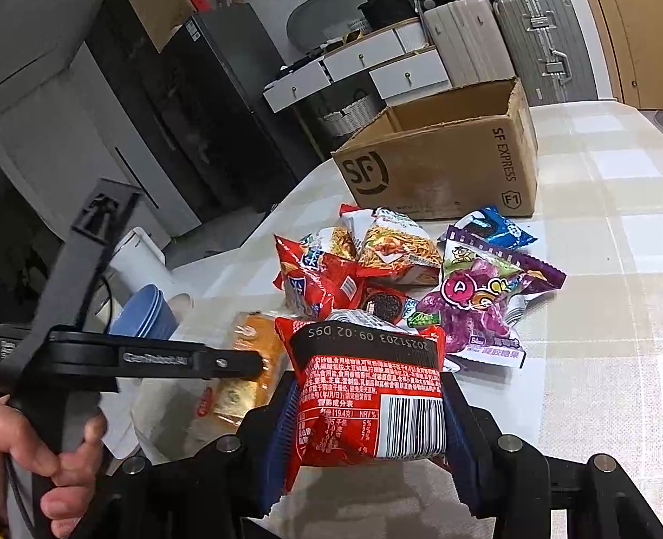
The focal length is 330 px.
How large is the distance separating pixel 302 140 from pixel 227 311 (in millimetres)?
1927

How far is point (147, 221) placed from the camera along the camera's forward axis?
3.22 meters

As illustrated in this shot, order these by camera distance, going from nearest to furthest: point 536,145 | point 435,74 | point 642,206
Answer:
point 642,206, point 536,145, point 435,74

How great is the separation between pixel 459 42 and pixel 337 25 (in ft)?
2.81

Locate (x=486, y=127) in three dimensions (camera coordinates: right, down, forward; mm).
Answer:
(130, -128, 250)

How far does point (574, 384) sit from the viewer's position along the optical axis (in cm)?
15.2

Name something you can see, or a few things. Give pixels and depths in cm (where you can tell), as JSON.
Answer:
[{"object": "purple candy bag", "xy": [481, 298]}, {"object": "open SF cardboard box", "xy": [439, 162], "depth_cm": 30.5}, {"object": "red snack packet", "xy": [379, 374], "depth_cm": 9.9}]

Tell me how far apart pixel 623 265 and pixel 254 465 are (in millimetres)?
279

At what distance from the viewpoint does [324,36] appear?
1755mm

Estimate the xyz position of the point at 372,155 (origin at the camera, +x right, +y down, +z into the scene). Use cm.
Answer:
(4.2, -12.3, 34.2)

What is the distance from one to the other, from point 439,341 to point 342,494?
135 mm

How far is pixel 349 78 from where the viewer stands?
167.6cm

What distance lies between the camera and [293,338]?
0.365 ft

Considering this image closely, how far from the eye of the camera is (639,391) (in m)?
0.12

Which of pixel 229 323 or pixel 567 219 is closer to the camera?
pixel 567 219

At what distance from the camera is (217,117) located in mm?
2069

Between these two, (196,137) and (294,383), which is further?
(196,137)

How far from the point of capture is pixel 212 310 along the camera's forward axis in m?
0.47
